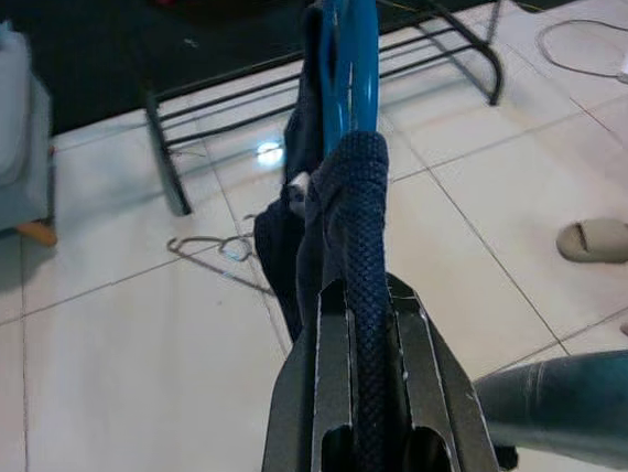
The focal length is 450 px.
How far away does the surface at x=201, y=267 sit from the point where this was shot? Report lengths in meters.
1.048 m
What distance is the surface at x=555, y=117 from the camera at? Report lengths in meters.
1.220 m
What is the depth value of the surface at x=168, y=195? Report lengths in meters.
1.163 m
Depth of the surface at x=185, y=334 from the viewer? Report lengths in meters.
0.955 m
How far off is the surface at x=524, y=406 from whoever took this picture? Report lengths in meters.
0.396 m
